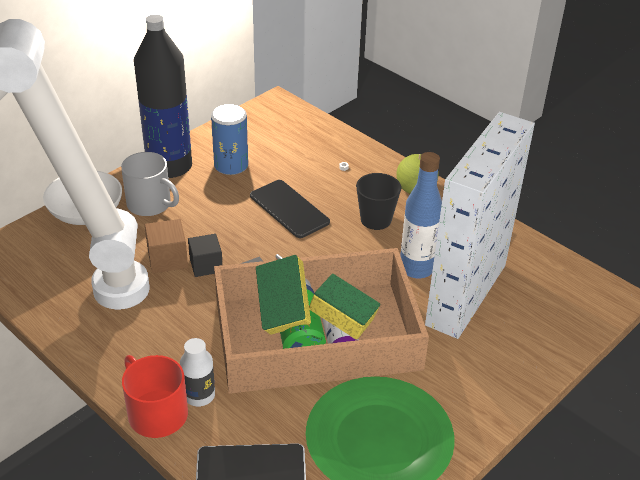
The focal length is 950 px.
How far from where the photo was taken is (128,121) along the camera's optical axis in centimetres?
190.5

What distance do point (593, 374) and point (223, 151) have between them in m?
1.152

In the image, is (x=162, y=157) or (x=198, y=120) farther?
(x=198, y=120)

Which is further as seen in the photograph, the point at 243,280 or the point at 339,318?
the point at 243,280

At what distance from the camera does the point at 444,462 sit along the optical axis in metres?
1.310

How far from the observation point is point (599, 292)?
1592mm

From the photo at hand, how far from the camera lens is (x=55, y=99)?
4.294ft

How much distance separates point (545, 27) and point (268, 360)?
1909 mm

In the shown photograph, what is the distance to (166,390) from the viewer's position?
1.407 metres

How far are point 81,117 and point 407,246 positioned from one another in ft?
2.265

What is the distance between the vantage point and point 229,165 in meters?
1.792

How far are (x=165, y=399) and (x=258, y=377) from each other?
157 mm

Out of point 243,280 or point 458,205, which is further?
point 243,280

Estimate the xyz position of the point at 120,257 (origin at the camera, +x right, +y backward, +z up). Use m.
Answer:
(-0.309, -1.469, -0.027)

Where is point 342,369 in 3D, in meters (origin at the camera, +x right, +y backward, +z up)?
(0.034, -1.420, -0.194)

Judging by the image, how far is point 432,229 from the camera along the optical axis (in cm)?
154.0

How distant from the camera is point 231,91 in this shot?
2088 millimetres
